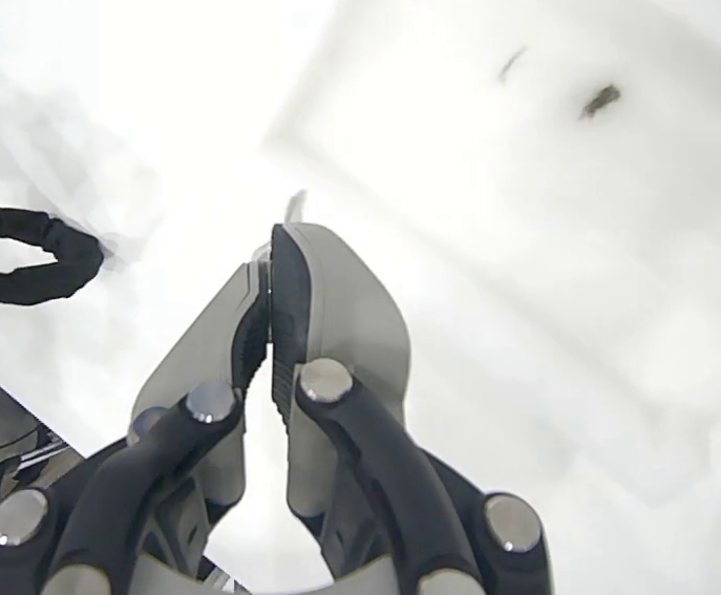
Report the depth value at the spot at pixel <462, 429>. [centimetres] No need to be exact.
about 31 cm
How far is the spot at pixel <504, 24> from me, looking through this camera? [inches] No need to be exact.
about 8 in
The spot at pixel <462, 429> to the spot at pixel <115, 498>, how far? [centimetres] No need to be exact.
about 27 cm
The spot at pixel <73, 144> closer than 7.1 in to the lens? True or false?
false
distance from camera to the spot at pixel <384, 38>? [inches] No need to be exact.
about 8 in
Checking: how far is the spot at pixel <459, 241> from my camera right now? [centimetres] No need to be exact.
about 24 cm
